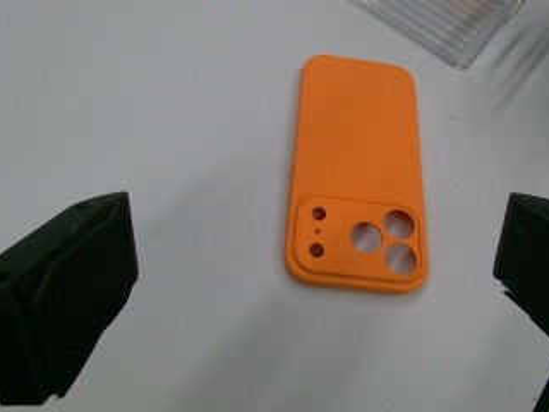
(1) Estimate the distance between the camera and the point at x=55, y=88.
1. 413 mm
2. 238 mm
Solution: 2
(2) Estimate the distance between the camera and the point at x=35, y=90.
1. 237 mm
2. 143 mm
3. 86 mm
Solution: 1
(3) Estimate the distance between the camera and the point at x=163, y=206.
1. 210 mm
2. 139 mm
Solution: 1
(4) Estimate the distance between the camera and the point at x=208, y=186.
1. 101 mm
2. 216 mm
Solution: 2
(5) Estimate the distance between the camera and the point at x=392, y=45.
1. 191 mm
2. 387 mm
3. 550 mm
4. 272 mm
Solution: 4
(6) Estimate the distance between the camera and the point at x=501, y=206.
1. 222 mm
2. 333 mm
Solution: 1
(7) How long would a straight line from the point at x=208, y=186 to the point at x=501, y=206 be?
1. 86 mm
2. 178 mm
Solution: 2
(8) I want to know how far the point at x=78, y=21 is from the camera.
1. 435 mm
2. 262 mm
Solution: 2
